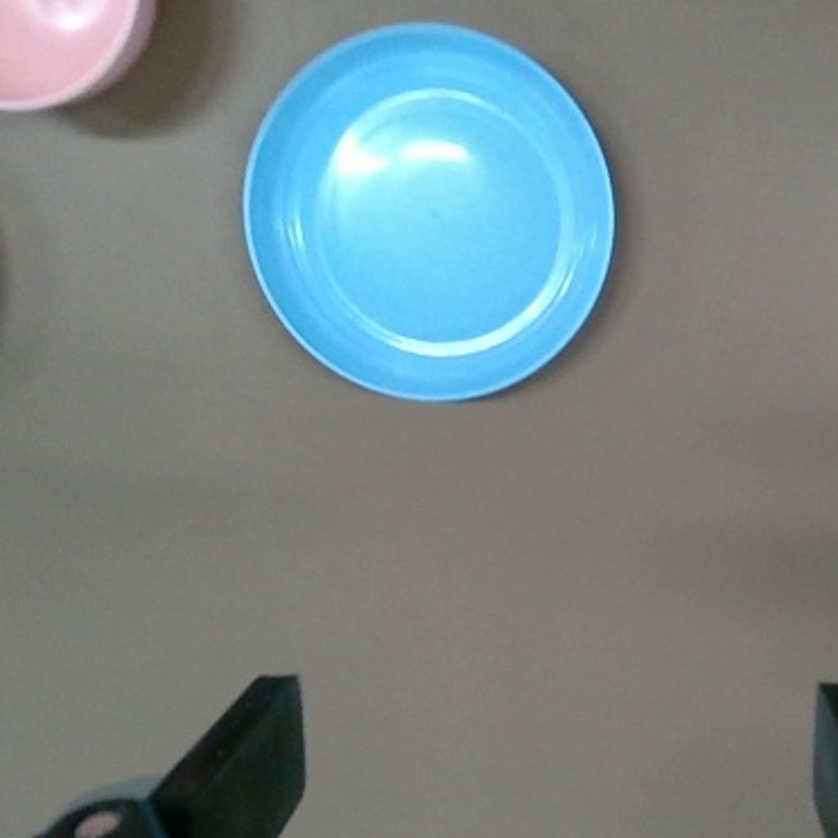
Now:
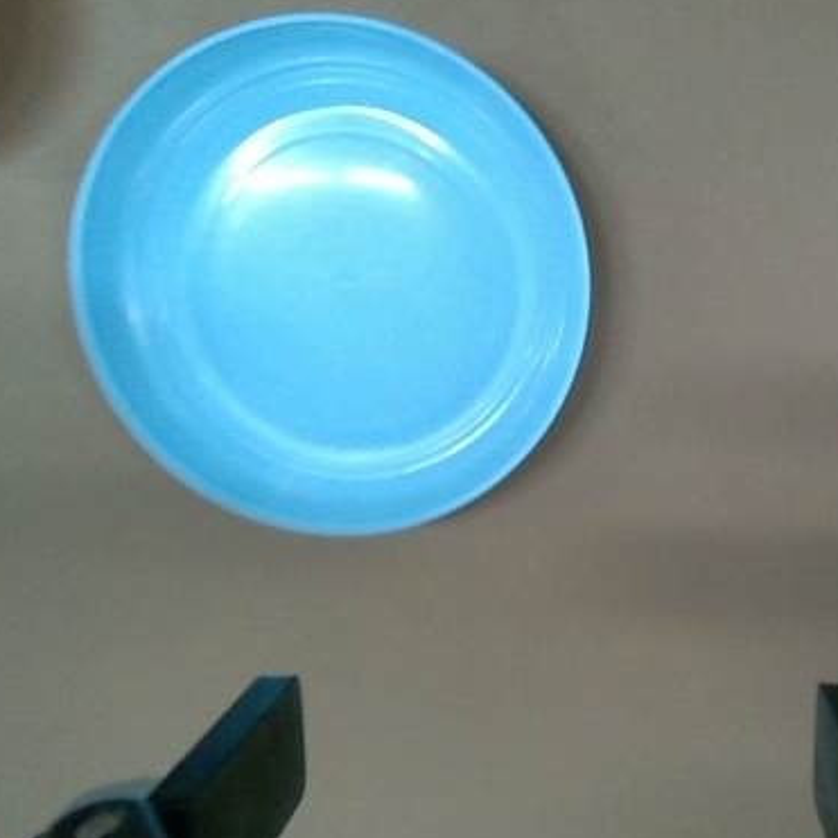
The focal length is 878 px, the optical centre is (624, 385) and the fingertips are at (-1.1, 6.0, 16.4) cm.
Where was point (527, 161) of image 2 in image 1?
[567, 127]
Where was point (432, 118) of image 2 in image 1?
[500, 98]
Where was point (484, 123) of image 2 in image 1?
[537, 101]
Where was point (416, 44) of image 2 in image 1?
[490, 45]
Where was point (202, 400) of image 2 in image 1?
[329, 304]
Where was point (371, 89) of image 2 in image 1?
[457, 77]
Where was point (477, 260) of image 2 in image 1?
[530, 202]
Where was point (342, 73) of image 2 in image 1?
[437, 65]
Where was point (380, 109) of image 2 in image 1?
[463, 92]
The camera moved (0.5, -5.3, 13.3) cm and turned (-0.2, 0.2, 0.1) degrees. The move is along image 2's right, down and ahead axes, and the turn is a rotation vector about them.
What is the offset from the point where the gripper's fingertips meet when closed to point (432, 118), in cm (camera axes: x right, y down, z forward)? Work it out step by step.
In image 1: (500, 98)
Lens distortion: small
Without the rotation = (500, 98) rotated by (0.2, -0.2, -0.1) degrees = (496, 95)
Shift in x = 496 - 432 = 64 px
Pixels from centre = 496 - 624 = -128 px
Depth = (focal length * move right - pixels from centre * move ahead) / shift = (878 * 0.5 - (-128) * 13.3) / 64 = (439 - (-1702.4)) / 64 = 2141.4 / 64 = 33.5 cm
Right of the camera = (x - centre x) * depth / focal length = (432 - 624) * 33.5 / 878 = -7.3 cm
Down from the camera = (y - centre y) * depth / focal length = (118 - 385) * 33.5 / 878 = -10.2 cm
Offset = (right, down, depth) - fingertips = (-7.3, -10.2, 33.5) - (-1.1, 6.0, 16.4) = (-6.2, -16.2, 17.1) cm
Is that point where the fingertips would close? no
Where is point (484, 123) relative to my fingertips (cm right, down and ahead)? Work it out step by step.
In image 1: (537, 101)
Lens distortion: small
Without the rotation = (537, 101) rotated by (0.2, -0.2, -0.1) degrees = (533, 98)
Shift in x = 533 - 484 = 49 px
Pixels from centre = 533 - 624 = -91 px
Depth = (focal length * move right - pixels from centre * move ahead) / shift = (878 * 0.5 - (-91) * 13.3) / 49 = (439 - (-1210.3)) / 49 = 1649.3 / 49 = 33.7 cm
Right of the camera = (x - centre x) * depth / focal length = (484 - 624) * 33.7 / 878 = -5.4 cm
Down from the camera = (y - centre y) * depth / focal length = (123 - 385) * 33.7 / 878 = -10.1 cm
Offset = (right, down, depth) - fingertips = (-5.4, -10.1, 33.7) - (-1.1, 6.0, 16.4) = (-4.3, -16.1, 17.3) cm
Is that point where the fingertips would close? no
